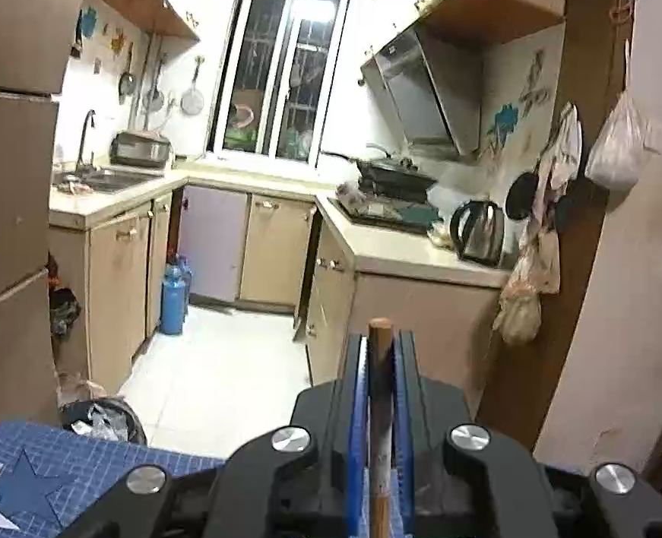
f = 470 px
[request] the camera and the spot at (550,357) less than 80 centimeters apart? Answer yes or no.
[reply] No.
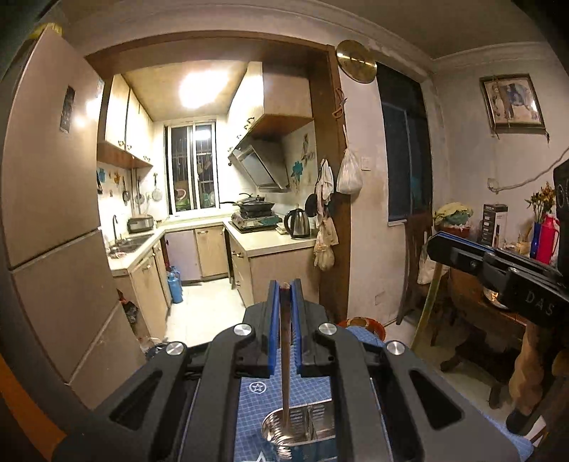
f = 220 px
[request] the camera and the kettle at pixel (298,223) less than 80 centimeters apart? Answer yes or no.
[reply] No.
